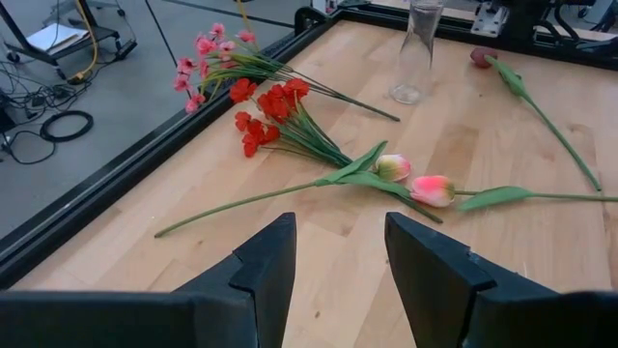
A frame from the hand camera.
(1) If the gripper were to line up with the pink tulip bud at pixel (432,188), would it shift left or right?
A) left B) right
Solution: B)
(2) Report fingertip-to-long green leaf at pixel (500,194) range.
A) 31 centimeters B) 63 centimeters C) 129 centimeters
Solution: A)
(3) Would the hand remain short of the pink tulip bud at pixel (432,188) following a 30 centimeters forward move along its axis?
A) No B) Yes
Solution: A)
